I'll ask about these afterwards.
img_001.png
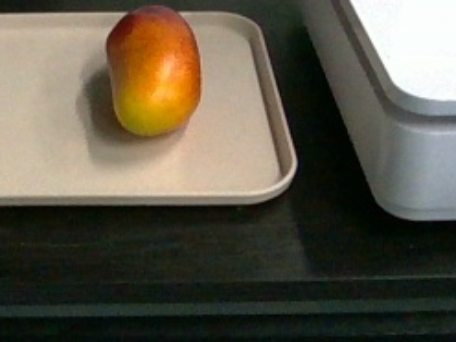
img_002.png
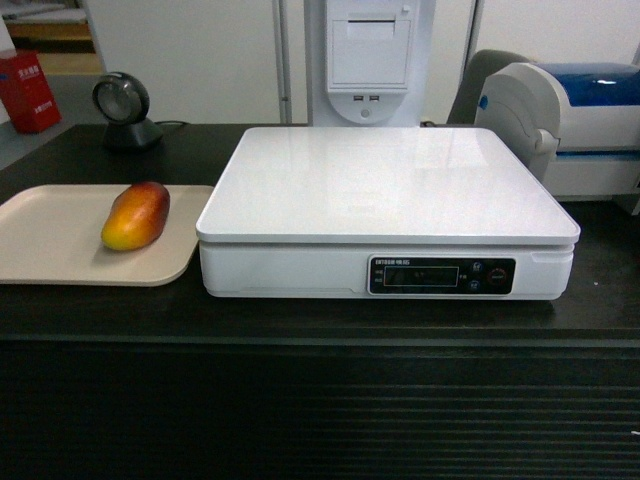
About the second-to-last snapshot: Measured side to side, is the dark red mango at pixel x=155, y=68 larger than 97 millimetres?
nope
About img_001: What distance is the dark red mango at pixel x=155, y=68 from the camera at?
447 millimetres
